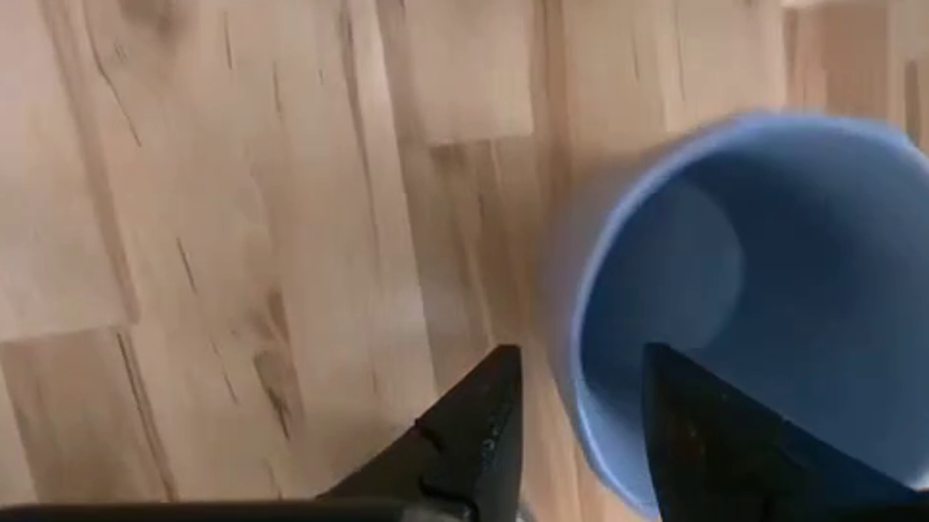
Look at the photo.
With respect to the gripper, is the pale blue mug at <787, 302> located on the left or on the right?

right

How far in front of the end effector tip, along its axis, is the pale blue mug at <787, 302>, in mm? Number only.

73

